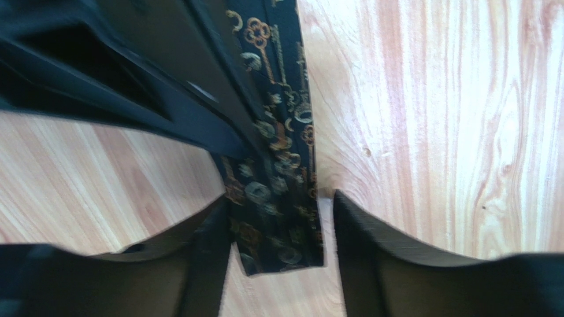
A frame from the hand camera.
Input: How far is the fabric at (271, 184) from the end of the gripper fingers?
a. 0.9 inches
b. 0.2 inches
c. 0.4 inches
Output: a.
